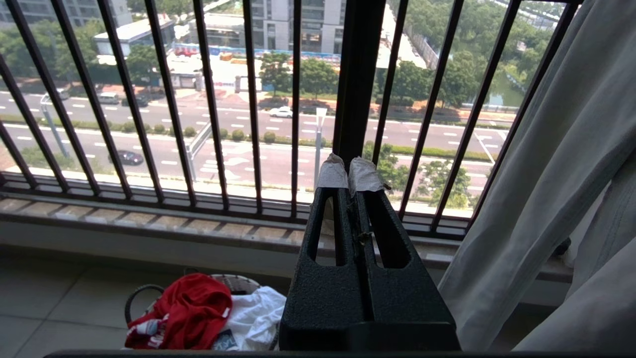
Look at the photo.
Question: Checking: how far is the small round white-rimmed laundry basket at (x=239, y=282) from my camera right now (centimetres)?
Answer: 95.2 cm

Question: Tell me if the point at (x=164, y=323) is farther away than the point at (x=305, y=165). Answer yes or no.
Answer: No

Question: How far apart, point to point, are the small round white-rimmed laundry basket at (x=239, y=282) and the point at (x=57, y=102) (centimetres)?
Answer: 81.7 cm

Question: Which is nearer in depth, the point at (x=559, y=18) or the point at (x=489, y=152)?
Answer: The point at (x=559, y=18)

